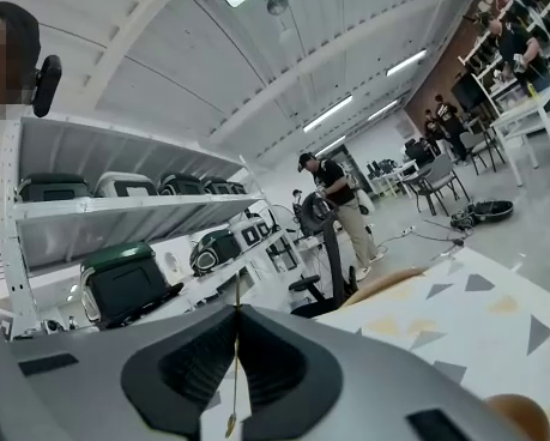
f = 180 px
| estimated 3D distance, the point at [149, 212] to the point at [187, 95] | 178.5 centimetres |
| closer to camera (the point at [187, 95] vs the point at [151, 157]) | the point at [151, 157] |
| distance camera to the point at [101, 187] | 56.0 centimetres |
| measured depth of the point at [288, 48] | 181.3 centimetres |
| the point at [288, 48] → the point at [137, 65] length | 182.2 centimetres |
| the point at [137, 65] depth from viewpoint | 99.8 centimetres |
